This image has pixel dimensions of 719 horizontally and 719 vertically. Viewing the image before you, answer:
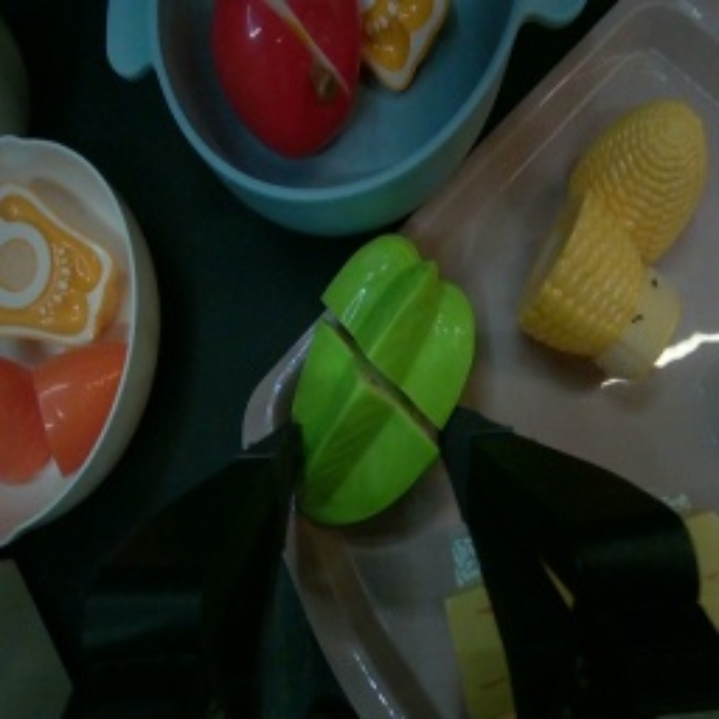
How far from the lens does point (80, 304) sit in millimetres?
181

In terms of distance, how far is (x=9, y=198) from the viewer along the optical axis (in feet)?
0.59

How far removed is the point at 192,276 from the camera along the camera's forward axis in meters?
0.21

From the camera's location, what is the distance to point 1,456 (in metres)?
0.18

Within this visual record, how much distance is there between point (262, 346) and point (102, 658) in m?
0.14

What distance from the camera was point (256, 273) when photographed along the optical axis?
0.20m

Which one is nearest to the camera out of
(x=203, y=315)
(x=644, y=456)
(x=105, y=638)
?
(x=105, y=638)

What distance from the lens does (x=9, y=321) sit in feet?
0.58

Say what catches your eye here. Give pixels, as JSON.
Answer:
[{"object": "white plate", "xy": [99, 422]}, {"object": "blue bowl", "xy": [338, 183]}, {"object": "pink board", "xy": [535, 127]}, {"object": "starfruit", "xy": [386, 374]}, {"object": "yellow corn cob", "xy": [633, 226]}, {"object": "red tomato", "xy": [282, 71]}]

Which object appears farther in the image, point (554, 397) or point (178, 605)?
point (554, 397)

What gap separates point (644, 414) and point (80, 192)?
0.24 metres

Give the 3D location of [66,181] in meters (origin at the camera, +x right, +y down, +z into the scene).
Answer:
(-0.128, -0.059, 0.190)

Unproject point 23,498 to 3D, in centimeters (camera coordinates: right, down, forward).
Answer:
(-14.2, 4.3, 18.4)

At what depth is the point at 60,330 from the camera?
0.588 ft

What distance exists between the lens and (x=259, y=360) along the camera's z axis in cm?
19.8

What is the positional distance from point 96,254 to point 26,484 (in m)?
0.08

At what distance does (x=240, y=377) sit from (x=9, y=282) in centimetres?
9.6

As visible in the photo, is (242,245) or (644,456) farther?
(242,245)
